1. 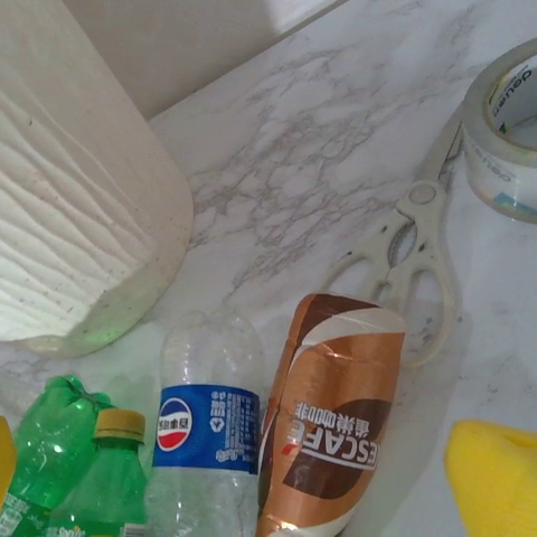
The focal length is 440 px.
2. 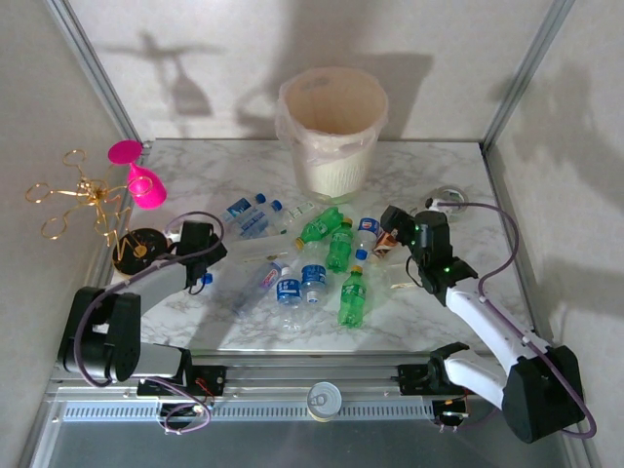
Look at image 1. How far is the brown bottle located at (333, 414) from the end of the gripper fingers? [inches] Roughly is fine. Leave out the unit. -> 5
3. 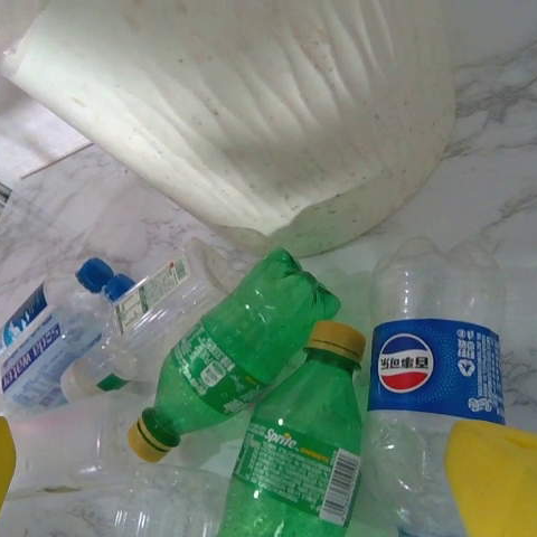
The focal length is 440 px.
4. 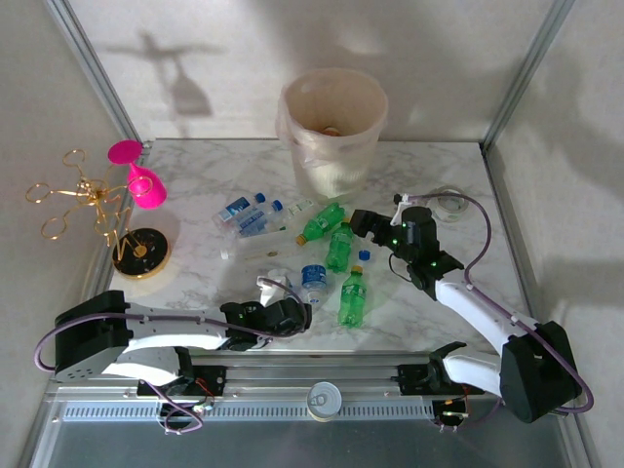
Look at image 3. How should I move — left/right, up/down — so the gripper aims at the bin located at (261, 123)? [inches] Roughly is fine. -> right: 1, up: 2
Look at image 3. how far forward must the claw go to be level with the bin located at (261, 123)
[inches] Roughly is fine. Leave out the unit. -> 6
